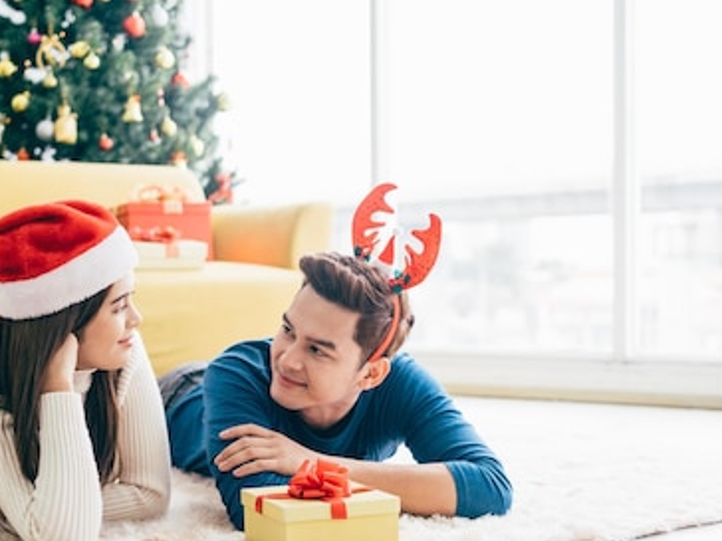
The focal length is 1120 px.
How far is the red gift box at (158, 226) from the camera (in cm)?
337.9
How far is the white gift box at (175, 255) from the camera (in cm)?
318.0
